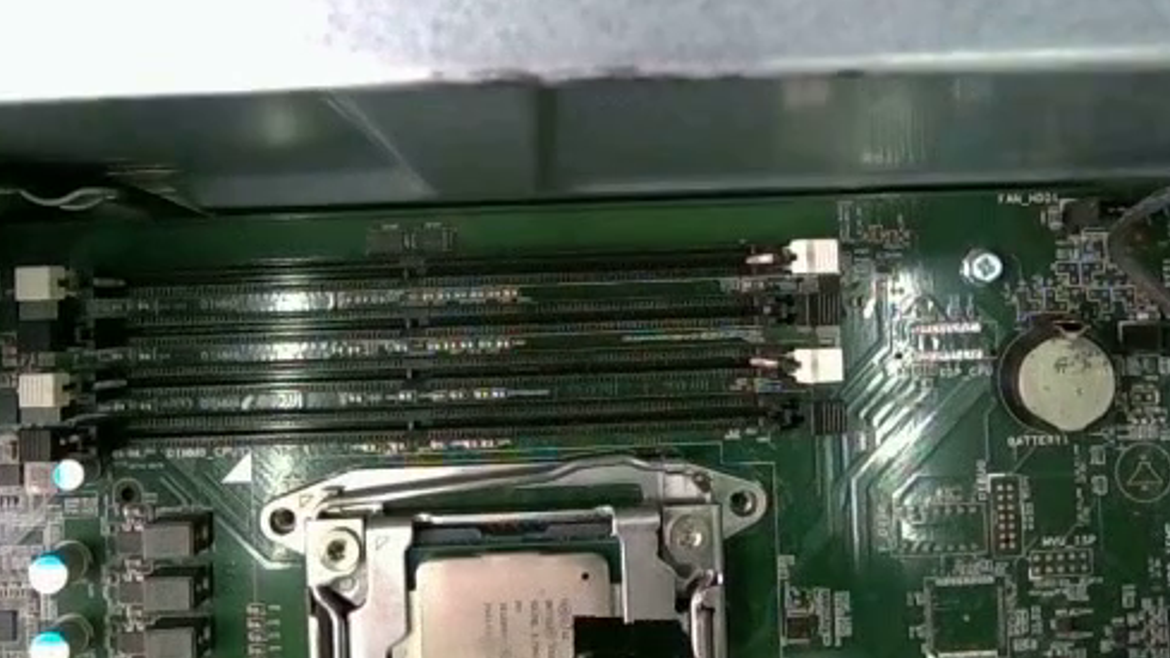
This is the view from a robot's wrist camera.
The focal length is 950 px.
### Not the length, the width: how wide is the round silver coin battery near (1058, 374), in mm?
23 millimeters

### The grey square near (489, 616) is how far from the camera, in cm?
18.5 centimeters

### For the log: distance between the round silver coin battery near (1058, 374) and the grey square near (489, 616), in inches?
4.9 inches

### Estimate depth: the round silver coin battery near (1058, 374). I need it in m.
0.191 meters

